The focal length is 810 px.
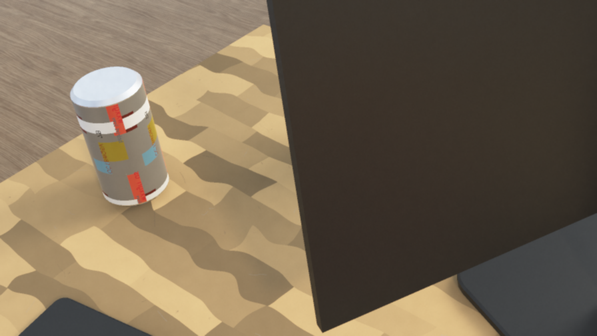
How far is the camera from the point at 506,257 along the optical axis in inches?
25.99

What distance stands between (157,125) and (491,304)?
43.6 cm

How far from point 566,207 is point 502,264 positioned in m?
0.130

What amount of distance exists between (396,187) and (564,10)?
133 millimetres

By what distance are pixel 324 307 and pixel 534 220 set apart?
0.153 metres

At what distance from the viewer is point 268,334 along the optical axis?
638mm

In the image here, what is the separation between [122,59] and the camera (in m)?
2.684

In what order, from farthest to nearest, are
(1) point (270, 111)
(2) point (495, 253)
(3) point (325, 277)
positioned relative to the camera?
(1) point (270, 111) > (2) point (495, 253) > (3) point (325, 277)

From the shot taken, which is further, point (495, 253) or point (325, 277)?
point (495, 253)

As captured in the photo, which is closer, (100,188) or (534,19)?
(534,19)

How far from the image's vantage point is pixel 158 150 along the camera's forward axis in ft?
2.549

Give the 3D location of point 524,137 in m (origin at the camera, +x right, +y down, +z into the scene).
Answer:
(0.134, -0.018, 0.483)

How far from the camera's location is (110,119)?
28.44 inches

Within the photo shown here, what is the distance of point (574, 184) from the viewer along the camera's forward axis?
20.74 inches

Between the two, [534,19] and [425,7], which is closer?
[425,7]

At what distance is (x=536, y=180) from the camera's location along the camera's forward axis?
1.669 feet

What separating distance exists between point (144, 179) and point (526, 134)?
40.3 centimetres

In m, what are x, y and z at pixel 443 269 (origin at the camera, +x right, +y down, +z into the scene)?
(0.092, 0.064, 0.516)

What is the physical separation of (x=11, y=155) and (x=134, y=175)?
167.9cm

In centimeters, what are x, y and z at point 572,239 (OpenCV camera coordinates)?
(22.5, 5.9, 66.7)

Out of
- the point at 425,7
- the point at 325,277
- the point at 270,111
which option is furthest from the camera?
the point at 270,111

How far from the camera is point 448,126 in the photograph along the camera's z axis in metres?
0.452

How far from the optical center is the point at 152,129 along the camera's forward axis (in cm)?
76.3
